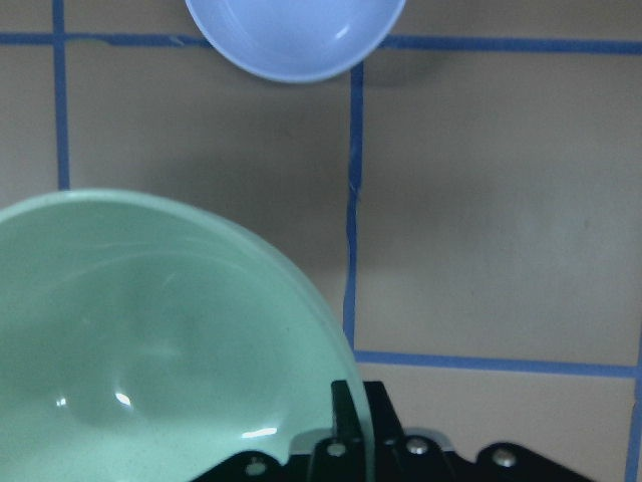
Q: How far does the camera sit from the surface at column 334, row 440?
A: 11.8cm
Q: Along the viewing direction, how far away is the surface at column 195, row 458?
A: 18.2cm
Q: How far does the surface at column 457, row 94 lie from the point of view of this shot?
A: 35.9cm
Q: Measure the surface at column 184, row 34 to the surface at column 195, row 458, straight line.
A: 31.7cm
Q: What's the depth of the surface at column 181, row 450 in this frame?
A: 18.3cm
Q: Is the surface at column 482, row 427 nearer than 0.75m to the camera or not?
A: Yep
